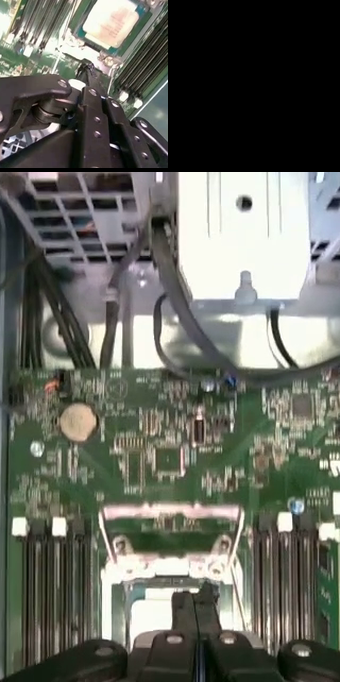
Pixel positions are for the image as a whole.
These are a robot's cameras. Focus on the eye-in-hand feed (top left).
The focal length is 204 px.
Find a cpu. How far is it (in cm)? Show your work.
Pixel: (110, 22)
Opposite edges: (91, 8), (129, 32)
Span in the image = √((129 − 91)² + (32 − 8)²) = 45 px
Real span ≈ 4.4 cm
Depth = focal length × real span / span in the image = 204 × 4.4 / 45 = 19.9 cm
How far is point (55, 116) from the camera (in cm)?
11.5
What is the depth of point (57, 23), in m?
0.201
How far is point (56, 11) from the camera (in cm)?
19.4
